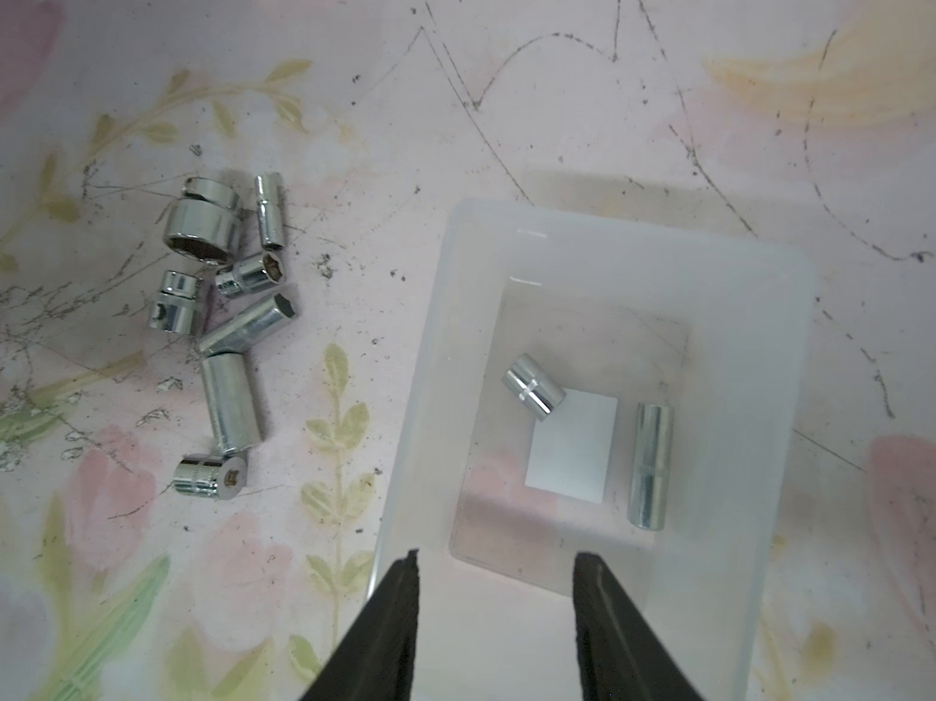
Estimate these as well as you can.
Prompt: Gripper's trailing side when heading for the long socket located at (649, 466), camera view: left or right?
Response: left

Prompt: Should a centred tool travel away from or towards the left side of the frame to grab the long socket located at (649, 466)?
Response: away from

